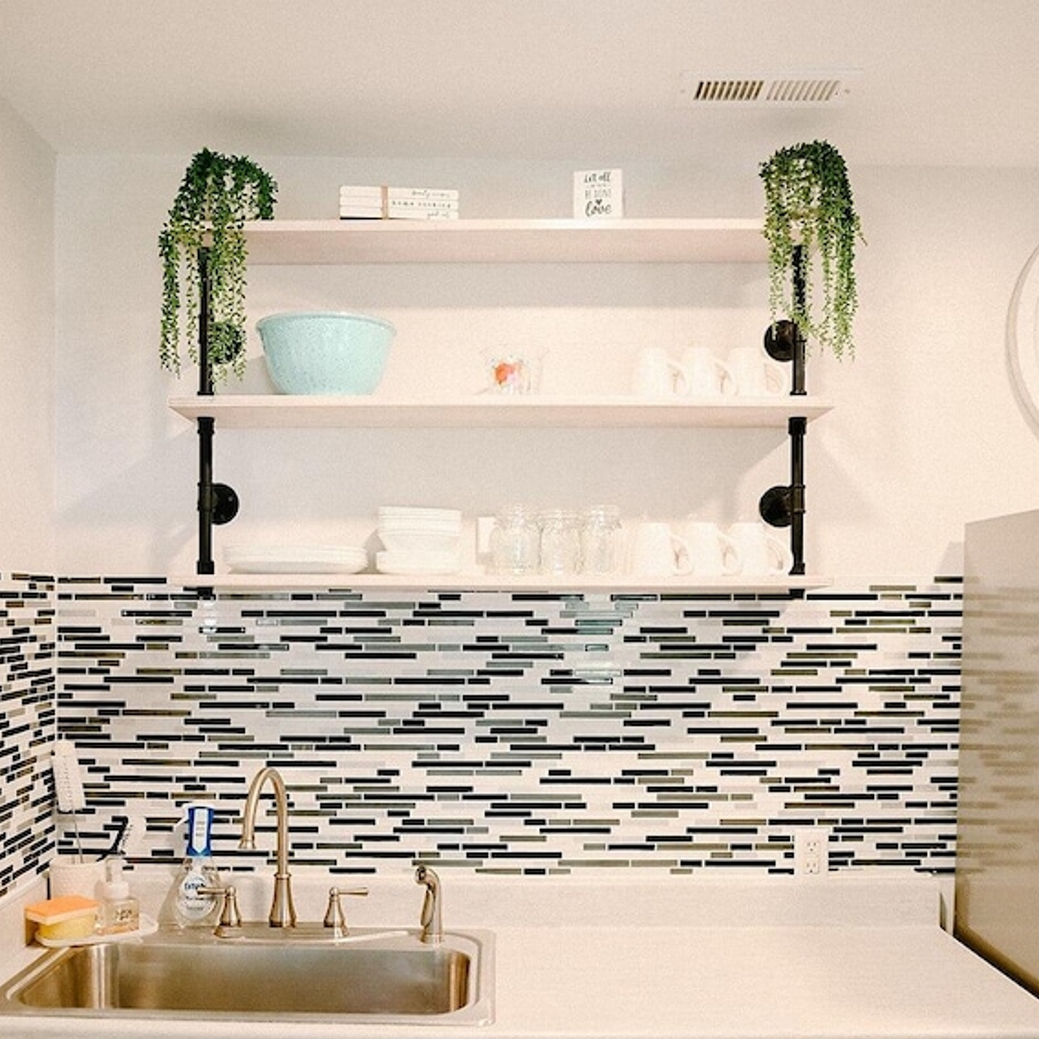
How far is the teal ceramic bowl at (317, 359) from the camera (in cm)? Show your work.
Opposite edges: (257, 335), (394, 335)
Physical span ≈ 25.7 cm
Span in the image = 394 − 257 = 137 px
Focal length ≈ 1240 px
Distance from the camera = focal length × physical span ÷ span in the image = 1240 × 25.7 ÷ 137 = 232.6 cm
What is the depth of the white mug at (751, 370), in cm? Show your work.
Opposite edges: (725, 374), (784, 374)
Physical span ≈ 11.2 cm
Span in the image = 784 − 725 = 59 px
Distance from the camera = focal length × physical span ÷ span in the image = 1240 × 11.2 ÷ 59 = 235.4 cm
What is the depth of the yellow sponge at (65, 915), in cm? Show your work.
Opposite edges: (24, 923), (96, 913)
Physical span ≈ 13.9 cm
Span in the image = √((96 − 24)² + (923 − 913)²) = 73 px
Distance from the camera = focal length × physical span ÷ span in the image = 1240 × 13.9 ÷ 73 = 236.1 cm
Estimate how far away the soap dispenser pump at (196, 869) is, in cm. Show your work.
Opposite edges: (210, 807), (184, 930)
Physical span ≈ 25.0 cm
Span in the image = √((210 − 184)² + (930 − 807)²) = 126 px
Distance from the camera = focal length × physical span ÷ span in the image = 1240 × 25.0 ÷ 126 = 246.0 cm
